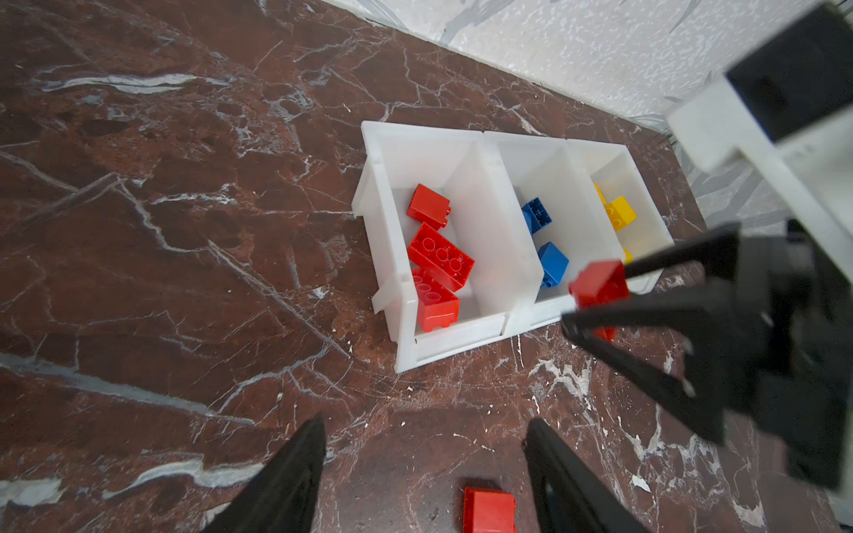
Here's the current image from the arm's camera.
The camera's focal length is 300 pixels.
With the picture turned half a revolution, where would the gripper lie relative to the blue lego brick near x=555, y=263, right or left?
right
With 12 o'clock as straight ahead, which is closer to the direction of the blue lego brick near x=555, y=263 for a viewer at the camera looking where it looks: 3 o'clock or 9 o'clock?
3 o'clock
